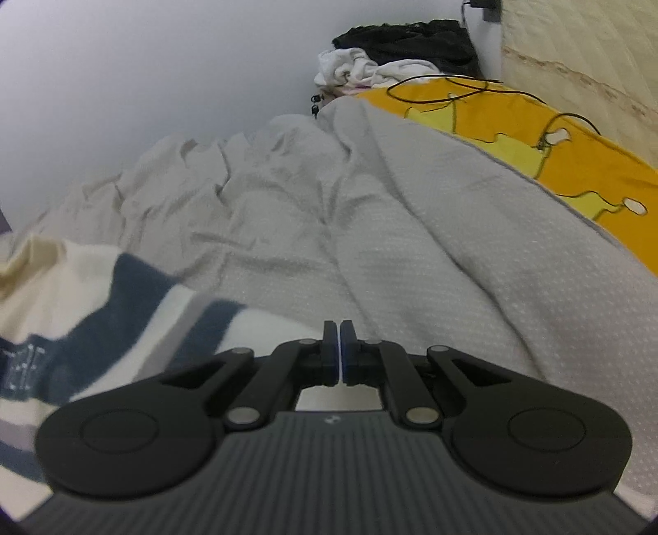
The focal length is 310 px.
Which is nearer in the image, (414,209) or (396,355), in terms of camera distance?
(396,355)

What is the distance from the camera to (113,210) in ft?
1.294

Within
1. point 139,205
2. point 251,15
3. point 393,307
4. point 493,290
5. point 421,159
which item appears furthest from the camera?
point 251,15

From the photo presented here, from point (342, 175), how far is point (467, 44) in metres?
0.732

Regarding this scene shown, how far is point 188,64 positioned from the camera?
2.563 ft

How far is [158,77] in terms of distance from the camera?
772mm

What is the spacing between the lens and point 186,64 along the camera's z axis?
0.777 metres

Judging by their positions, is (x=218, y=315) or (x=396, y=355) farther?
(x=218, y=315)

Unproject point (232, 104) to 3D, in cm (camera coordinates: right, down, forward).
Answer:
(-35.6, -53.4, 91.5)

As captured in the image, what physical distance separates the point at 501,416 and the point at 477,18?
109.1 centimetres

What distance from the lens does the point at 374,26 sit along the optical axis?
0.683 meters

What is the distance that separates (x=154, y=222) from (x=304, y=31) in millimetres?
859

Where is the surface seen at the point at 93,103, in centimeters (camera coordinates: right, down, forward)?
(-87.0, -56.3, 73.1)

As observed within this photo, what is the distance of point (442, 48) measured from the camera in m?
0.650

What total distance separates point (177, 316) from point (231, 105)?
3.068ft

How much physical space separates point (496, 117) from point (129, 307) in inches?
19.32

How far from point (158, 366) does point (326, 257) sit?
173mm

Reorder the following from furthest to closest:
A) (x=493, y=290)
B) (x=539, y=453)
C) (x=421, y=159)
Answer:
1. (x=421, y=159)
2. (x=493, y=290)
3. (x=539, y=453)

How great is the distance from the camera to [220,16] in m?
0.704

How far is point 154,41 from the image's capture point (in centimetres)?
68.6

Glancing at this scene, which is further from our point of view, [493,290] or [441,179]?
[441,179]

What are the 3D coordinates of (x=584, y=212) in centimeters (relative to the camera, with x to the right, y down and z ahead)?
(21.1, -4.1, 19.6)

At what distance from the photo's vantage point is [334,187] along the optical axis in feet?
0.980
